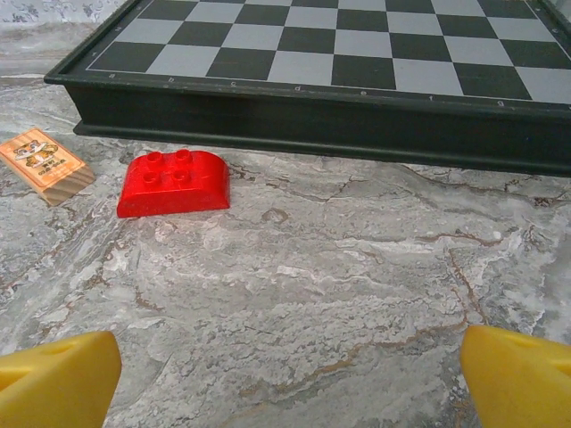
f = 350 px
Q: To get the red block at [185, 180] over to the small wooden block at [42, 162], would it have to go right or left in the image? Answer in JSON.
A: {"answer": "left"}
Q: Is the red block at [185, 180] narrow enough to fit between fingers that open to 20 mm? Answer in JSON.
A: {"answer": false}
